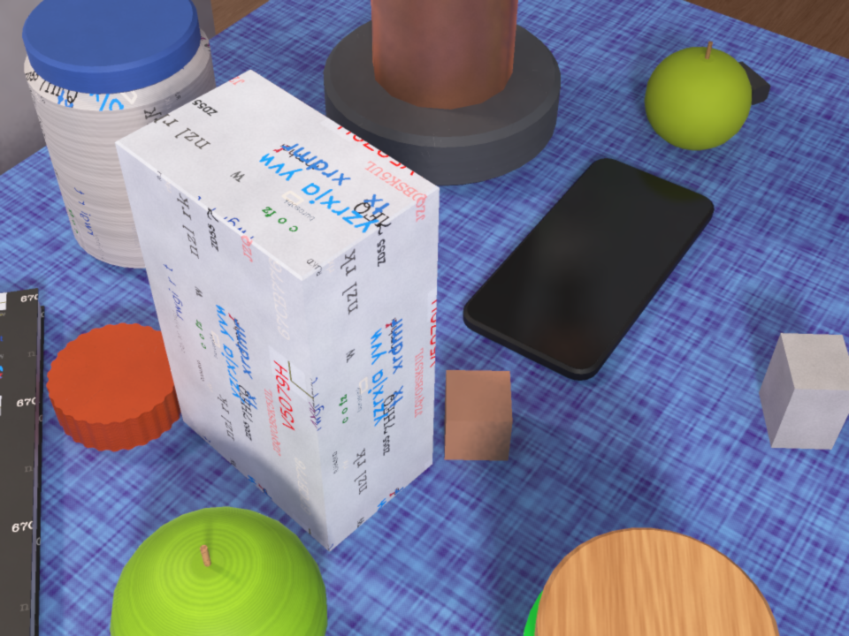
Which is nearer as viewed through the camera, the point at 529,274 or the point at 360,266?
the point at 360,266

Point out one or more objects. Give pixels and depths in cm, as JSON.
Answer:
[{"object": "box", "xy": [292, 297], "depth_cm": 36.0}, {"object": "cube", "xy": [478, 415], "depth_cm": 48.2}]

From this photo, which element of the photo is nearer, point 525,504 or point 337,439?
point 337,439

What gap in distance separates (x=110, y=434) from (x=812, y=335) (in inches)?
12.53

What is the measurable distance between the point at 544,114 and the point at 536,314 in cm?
13.7

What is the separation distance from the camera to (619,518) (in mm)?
481

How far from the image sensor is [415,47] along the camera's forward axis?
597 mm

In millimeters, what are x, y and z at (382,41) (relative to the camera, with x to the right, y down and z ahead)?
(-23, -154, 613)

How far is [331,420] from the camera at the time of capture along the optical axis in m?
0.409

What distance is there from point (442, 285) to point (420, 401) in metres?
0.132

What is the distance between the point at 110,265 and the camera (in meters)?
0.585

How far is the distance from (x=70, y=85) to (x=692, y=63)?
1.102 feet

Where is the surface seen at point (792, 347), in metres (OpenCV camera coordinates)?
(0.164, 0.013, 0.493)

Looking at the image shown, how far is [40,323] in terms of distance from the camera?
0.553 m

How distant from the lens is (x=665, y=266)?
1.892 ft

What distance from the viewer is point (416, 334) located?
42.3 centimetres

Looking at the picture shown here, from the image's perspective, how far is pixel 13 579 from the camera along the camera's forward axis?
1.452ft

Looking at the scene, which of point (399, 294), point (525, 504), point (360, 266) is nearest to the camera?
point (360, 266)
